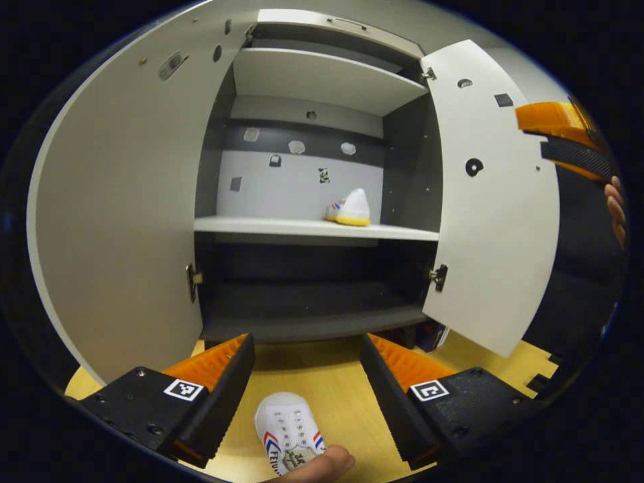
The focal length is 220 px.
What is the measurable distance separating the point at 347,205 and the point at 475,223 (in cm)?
24.0

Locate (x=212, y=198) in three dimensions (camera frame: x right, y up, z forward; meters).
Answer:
(-0.261, 0.120, 0.459)

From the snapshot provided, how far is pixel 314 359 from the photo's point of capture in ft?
1.277

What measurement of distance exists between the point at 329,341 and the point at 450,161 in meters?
0.528

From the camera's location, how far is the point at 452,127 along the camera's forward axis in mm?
328

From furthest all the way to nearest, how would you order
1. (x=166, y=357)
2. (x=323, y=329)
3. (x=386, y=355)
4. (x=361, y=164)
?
(x=361, y=164), (x=323, y=329), (x=166, y=357), (x=386, y=355)

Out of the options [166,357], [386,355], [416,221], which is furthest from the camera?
[416,221]

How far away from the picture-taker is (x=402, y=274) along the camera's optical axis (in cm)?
50.5

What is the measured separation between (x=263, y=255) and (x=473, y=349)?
0.639m

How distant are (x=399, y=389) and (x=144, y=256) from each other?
0.677ft

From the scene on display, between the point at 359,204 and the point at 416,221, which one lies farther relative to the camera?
the point at 416,221

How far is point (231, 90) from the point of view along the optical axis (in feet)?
1.252

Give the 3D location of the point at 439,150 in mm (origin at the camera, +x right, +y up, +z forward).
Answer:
(264, 228, 386)

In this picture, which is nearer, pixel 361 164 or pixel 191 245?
pixel 191 245

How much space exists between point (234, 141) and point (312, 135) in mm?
218

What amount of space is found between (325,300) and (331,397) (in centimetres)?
23.5

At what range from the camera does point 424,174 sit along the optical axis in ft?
1.461

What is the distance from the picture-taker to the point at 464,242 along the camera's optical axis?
331mm

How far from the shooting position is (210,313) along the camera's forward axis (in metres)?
0.330

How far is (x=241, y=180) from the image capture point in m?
0.517

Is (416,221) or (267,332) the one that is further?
(416,221)

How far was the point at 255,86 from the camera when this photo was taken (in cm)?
42.9

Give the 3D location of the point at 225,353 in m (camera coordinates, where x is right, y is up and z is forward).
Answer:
(-0.060, -0.081, 0.109)
